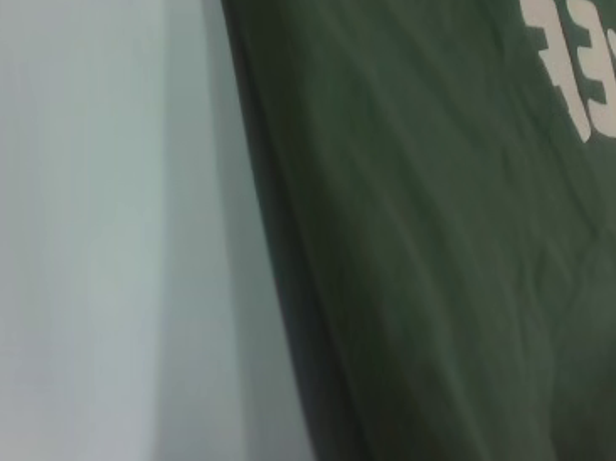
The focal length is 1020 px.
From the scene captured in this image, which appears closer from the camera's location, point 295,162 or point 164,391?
point 164,391

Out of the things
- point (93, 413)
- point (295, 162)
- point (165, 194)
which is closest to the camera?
point (93, 413)

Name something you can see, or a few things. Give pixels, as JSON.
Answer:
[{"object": "shirt", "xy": [500, 216]}]

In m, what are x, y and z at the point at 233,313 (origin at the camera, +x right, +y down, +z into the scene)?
(-0.014, 0.016, 0.198)

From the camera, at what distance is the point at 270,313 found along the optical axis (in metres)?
0.207

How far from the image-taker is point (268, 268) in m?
0.209

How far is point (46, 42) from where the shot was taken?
0.572 feet

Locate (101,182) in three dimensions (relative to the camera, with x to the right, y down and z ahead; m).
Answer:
(-0.036, -0.008, 0.178)

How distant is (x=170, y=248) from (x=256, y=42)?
52 millimetres

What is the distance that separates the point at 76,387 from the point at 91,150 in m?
0.041

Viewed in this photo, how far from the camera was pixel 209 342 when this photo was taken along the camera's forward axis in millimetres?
191

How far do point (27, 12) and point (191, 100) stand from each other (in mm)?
39

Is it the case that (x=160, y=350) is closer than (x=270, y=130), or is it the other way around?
(x=160, y=350)

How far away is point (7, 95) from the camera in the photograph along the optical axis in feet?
0.543

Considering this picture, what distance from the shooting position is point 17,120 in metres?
0.166

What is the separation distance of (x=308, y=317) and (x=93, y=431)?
0.064m

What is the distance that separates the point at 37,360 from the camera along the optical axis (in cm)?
16.0

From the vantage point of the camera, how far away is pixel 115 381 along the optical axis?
0.172 meters
